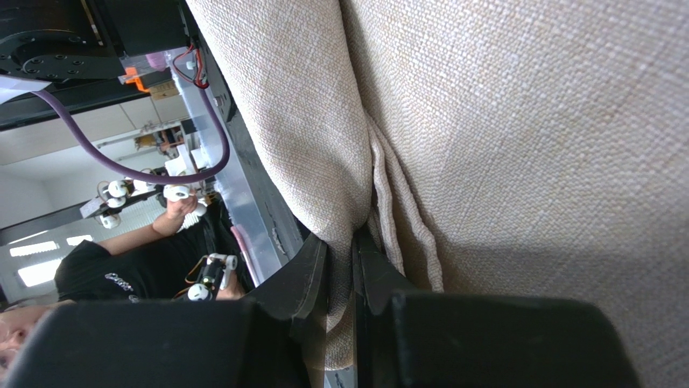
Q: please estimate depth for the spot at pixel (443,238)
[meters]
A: roughly 0.109 meters
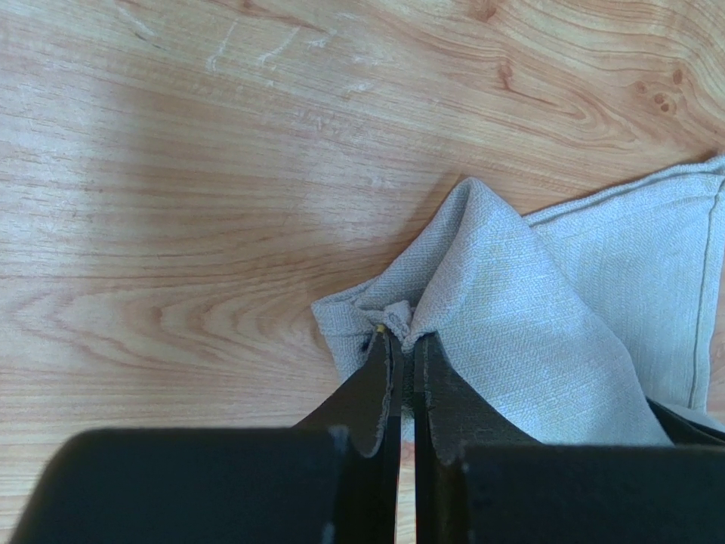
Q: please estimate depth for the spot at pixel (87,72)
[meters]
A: roughly 0.113 meters
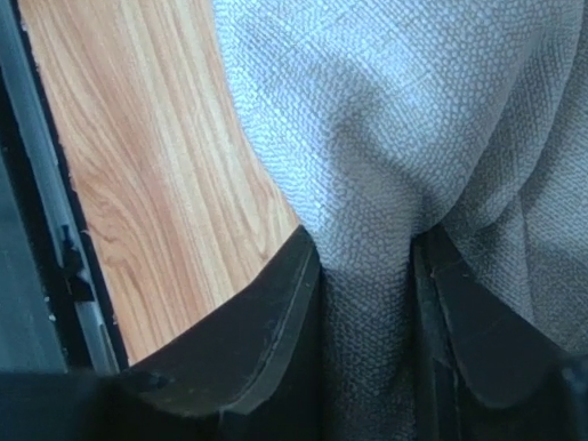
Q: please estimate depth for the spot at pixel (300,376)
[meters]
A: roughly 0.078 meters
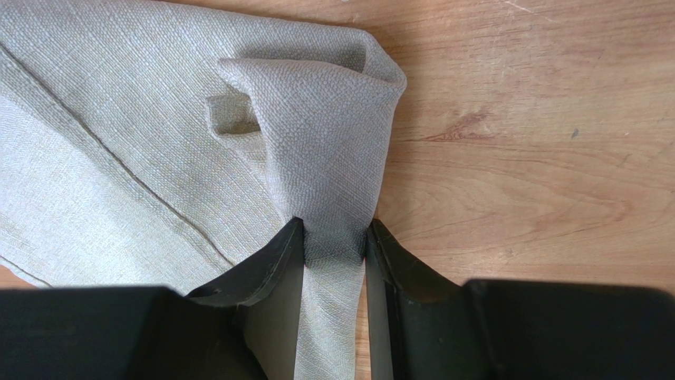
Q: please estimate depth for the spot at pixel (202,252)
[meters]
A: roughly 0.180 meters
